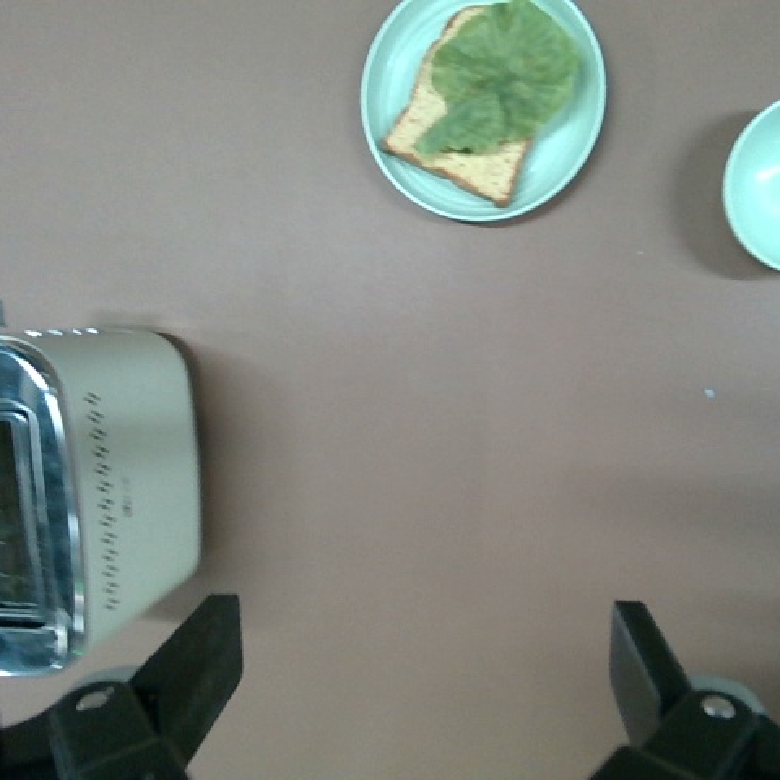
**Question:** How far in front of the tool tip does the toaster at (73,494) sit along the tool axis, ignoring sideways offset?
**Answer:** Looks like 10.9 inches.

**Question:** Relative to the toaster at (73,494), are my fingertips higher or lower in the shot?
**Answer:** In the shot, the fingertips appear lower than the toaster at (73,494).

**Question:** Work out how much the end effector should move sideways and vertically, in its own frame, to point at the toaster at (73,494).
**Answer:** It's 10.6 inches to the left and 1.2 inches down.

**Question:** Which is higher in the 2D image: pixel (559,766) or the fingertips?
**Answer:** The fingertips are higher in the 2D image.

